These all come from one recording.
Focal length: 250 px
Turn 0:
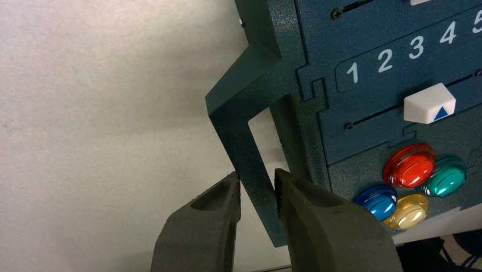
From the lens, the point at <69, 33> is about 6 inches away.
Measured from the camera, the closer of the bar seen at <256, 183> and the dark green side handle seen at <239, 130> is the dark green side handle.
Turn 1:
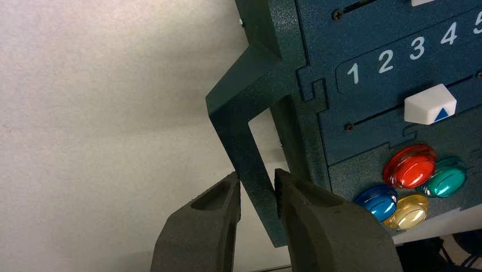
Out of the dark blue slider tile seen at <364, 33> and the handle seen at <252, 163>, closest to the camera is the dark blue slider tile.
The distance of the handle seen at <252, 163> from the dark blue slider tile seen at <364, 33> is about 3 inches.
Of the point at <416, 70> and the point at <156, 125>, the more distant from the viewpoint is the point at <156, 125>.
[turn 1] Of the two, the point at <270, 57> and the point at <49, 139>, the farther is the point at <49, 139>.
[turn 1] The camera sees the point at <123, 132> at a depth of 8 inches.
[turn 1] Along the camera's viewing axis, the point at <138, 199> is 9 inches out.
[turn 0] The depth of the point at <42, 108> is 7 inches.
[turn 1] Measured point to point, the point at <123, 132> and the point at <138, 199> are 3 inches apart.
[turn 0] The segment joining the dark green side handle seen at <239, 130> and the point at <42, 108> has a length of 6 inches.
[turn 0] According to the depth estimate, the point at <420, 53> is 4 inches from the camera.
